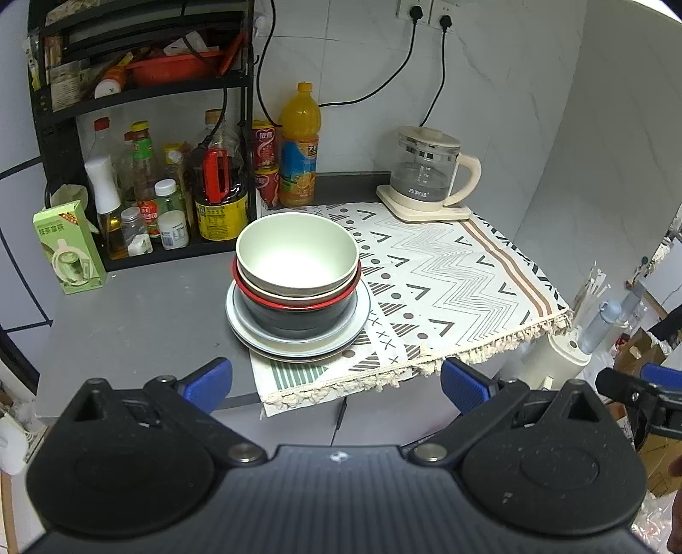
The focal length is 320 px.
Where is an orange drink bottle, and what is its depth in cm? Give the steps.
Location: (299, 145)
Edge pixels: (280, 144), (318, 145)
Apparent size = √((318 - 280)² + (145 - 144)²) = 38 px
True size ≈ 7.7 cm
Depth = focal length × true size / apparent size = 320 × 7.7 / 38 = 64.8 cm
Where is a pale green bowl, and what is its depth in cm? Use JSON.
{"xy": [296, 256], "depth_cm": 43.7}
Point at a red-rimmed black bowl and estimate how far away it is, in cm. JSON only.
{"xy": [299, 309], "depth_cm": 34.1}
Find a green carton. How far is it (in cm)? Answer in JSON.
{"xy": [68, 247], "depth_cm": 37.9}
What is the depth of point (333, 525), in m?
0.04
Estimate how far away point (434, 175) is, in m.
0.64
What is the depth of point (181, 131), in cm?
53.9
